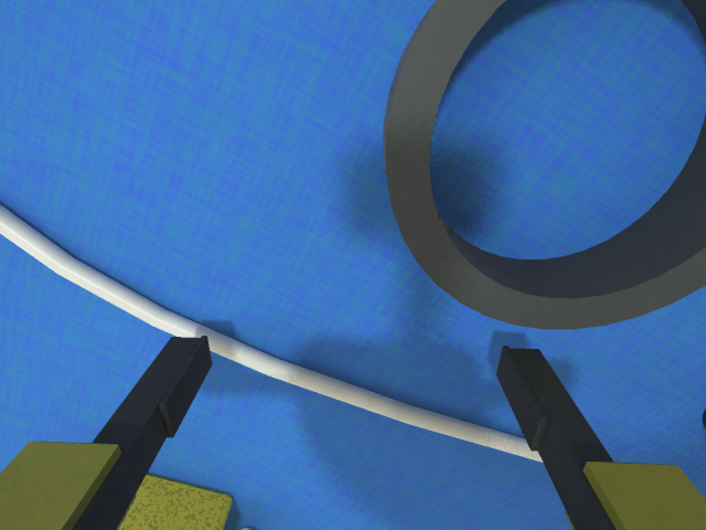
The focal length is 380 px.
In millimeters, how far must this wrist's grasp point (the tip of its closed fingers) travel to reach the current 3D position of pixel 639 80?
109

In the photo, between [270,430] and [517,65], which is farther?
[270,430]

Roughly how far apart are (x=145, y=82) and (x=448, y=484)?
0.191 m

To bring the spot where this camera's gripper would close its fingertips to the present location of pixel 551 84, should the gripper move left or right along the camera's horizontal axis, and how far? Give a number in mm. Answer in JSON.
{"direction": "right", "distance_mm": 52}

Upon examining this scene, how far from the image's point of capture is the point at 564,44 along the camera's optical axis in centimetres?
9.6

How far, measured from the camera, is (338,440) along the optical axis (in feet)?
0.534

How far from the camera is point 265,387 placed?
0.151m

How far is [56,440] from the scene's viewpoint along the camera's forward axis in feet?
0.561

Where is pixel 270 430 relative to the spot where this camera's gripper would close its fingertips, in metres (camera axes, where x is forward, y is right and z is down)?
(0.040, -0.035, 0.041)

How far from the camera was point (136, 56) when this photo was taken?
4.01 inches

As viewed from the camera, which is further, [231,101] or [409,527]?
[409,527]

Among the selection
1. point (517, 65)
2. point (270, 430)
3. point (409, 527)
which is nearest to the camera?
point (517, 65)

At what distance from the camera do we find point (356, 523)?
188 millimetres

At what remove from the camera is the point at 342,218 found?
11.9 centimetres

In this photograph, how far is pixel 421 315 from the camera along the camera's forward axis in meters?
0.133

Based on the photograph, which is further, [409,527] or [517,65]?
[409,527]

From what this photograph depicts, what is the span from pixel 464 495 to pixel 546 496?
0.036 m

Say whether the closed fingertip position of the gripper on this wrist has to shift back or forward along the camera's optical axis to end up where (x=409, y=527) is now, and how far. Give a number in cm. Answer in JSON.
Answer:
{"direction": "forward", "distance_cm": 6.5}

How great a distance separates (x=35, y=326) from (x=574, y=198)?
0.192 metres

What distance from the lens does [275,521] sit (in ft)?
0.625

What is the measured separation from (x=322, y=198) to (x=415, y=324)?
5.5 cm

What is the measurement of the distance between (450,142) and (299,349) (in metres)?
0.088

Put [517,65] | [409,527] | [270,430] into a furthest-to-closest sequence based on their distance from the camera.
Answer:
[409,527] → [270,430] → [517,65]

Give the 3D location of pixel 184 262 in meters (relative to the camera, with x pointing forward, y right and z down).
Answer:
(0.128, -0.057, -0.001)

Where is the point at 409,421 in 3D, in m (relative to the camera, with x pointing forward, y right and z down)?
(0.147, 0.022, 0.060)

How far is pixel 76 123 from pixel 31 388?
11.6 centimetres

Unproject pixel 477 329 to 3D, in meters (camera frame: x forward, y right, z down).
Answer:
(0.135, 0.044, 0.023)
